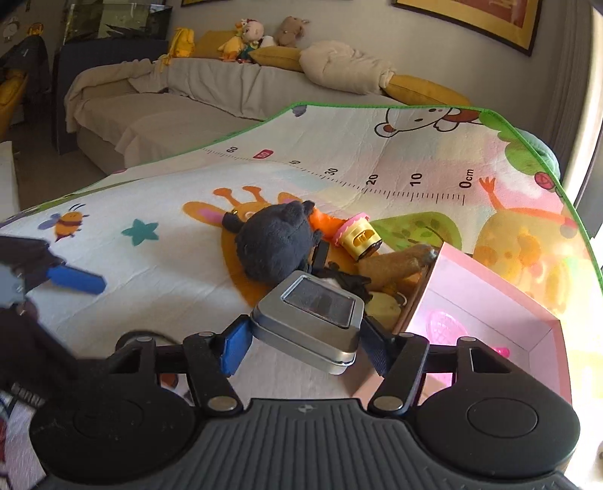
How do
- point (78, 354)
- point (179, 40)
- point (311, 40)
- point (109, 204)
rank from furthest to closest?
point (179, 40) > point (311, 40) > point (109, 204) > point (78, 354)

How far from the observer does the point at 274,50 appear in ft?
3.721

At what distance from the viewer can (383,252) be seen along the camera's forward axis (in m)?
0.380

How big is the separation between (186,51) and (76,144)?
3.413ft

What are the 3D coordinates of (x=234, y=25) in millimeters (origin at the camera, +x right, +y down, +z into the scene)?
(-462, -1487, 1335)

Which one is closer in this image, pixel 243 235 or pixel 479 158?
pixel 243 235

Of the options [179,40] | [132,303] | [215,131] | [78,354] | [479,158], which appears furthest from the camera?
[179,40]

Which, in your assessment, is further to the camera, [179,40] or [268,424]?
[179,40]

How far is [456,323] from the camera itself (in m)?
0.285

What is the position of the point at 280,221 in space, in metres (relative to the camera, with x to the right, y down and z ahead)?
(-0.021, -0.028, 0.239)

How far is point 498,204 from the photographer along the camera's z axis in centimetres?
37.4

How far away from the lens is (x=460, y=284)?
29.8cm

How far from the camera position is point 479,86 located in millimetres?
873

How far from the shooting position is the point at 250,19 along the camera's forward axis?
1.155 meters

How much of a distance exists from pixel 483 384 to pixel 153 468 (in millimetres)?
76

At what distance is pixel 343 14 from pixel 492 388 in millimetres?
1590

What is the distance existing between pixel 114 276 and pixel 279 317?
196mm

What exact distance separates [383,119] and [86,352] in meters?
0.728

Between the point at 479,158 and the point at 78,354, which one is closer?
the point at 78,354

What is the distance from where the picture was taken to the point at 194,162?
0.639 metres

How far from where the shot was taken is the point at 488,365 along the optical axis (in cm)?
7.1

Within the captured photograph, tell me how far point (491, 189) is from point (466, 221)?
7.6 centimetres

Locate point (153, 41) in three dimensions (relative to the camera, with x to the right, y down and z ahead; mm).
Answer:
(-1205, -1695, 1506)
